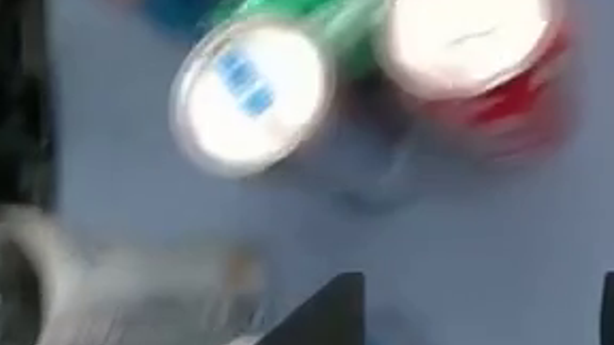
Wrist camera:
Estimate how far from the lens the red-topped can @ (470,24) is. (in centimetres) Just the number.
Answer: 20.4
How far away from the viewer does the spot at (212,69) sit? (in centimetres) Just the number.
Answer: 22.1
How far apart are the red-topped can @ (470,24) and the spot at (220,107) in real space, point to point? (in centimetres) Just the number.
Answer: 7.9
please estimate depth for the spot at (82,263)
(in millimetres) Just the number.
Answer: 246
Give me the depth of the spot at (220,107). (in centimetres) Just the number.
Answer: 21.7
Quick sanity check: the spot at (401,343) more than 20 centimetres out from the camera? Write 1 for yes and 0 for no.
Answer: 1
